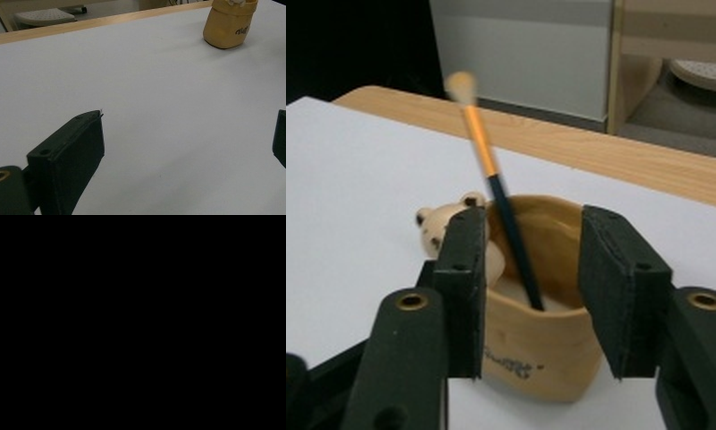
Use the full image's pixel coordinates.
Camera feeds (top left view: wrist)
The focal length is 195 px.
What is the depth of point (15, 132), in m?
0.196
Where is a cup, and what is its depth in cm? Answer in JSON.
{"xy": [228, 27], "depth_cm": 32.2}
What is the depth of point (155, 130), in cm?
21.1
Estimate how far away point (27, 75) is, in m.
0.262
